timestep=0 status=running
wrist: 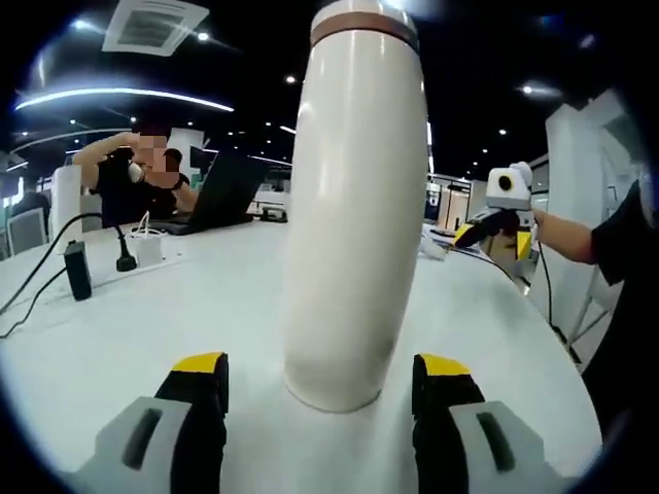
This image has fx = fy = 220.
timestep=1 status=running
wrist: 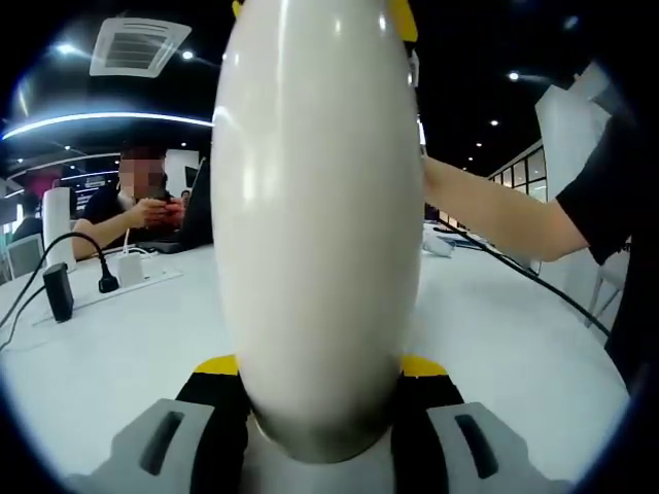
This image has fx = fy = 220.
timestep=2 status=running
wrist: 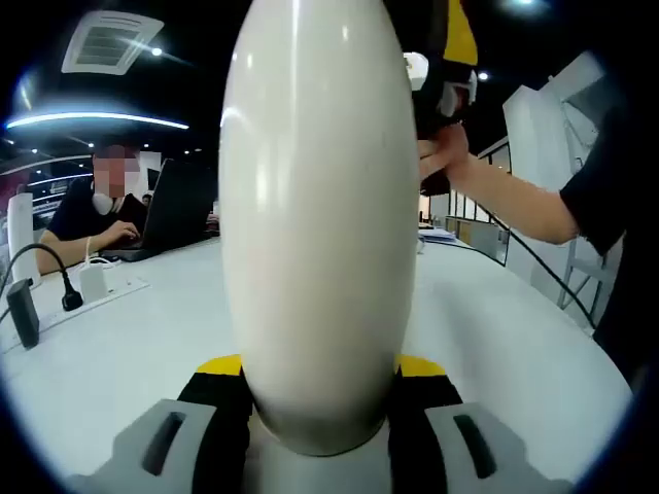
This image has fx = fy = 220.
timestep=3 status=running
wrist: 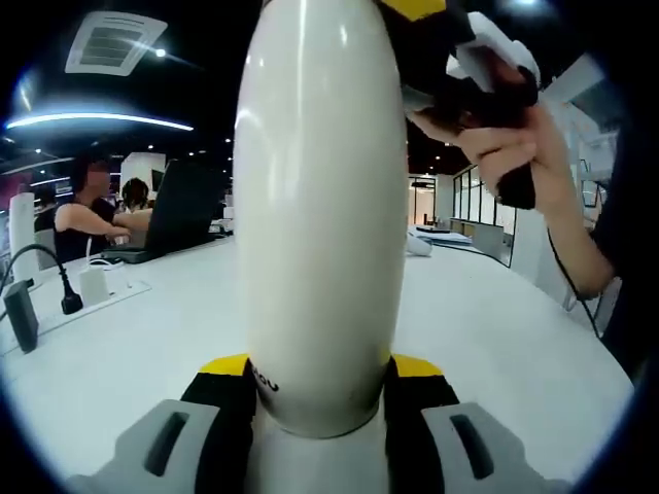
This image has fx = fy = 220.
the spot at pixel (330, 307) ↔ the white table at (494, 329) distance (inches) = 7
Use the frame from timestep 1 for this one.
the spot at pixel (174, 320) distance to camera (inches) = 6
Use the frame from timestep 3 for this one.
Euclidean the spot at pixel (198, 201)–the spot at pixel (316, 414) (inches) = 25
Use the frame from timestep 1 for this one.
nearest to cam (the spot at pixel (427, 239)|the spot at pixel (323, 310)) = spot at pixel (323, 310)
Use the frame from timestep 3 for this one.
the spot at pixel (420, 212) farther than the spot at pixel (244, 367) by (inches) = 197
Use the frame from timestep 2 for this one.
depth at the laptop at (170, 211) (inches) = 17
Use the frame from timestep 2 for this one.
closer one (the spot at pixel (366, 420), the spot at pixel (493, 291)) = spot at pixel (366, 420)
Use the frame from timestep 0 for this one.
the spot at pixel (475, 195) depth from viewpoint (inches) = 184
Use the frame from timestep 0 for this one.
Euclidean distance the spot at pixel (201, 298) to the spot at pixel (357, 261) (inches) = 8
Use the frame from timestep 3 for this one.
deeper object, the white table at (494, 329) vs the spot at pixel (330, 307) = white table at (494, 329)
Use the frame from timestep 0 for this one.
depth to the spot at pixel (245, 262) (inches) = 13
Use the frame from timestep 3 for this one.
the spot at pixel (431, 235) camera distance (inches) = 27
